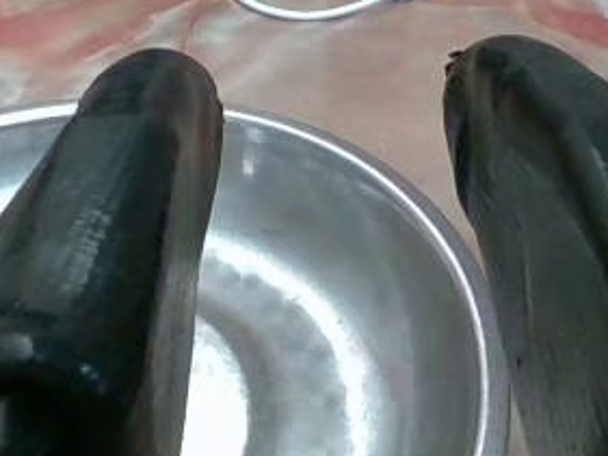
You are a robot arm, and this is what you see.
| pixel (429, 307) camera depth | 20.5 centimetres. |
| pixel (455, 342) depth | 19.4 centimetres. |
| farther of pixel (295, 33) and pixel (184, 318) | Pixel (295, 33). |
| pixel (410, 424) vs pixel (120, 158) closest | Pixel (120, 158). |
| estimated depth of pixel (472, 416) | 17.7 centimetres. |
